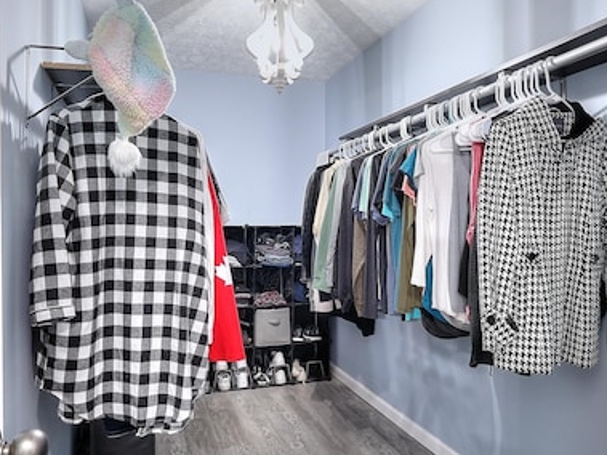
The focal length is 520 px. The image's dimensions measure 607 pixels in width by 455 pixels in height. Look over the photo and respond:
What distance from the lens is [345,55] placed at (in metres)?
3.81

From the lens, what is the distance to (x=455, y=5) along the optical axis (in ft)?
8.78

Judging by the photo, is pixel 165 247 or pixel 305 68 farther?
pixel 305 68

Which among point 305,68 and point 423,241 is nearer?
point 423,241

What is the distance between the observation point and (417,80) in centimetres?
305

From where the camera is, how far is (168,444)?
115 inches

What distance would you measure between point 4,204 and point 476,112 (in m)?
1.78

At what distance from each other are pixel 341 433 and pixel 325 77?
2808 mm

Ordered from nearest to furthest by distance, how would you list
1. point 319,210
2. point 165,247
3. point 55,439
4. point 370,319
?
point 165,247
point 55,439
point 370,319
point 319,210

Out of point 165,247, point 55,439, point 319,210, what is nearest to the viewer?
point 165,247

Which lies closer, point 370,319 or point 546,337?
point 546,337

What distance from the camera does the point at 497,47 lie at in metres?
2.39

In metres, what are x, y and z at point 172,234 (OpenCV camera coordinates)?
(-0.41, 0.02, 1.61)

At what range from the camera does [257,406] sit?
140 inches

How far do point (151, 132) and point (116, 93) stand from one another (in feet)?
1.14

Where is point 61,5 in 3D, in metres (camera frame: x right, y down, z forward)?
(-1.03, -0.95, 2.20)

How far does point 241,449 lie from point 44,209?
1935 millimetres

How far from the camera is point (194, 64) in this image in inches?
159

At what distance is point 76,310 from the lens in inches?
59.0

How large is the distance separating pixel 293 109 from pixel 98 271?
3.19 m

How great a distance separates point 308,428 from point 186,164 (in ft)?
6.94

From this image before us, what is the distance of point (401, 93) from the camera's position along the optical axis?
10.6ft

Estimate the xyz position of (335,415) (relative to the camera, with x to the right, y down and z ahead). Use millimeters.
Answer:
(207, 1233, 3389)
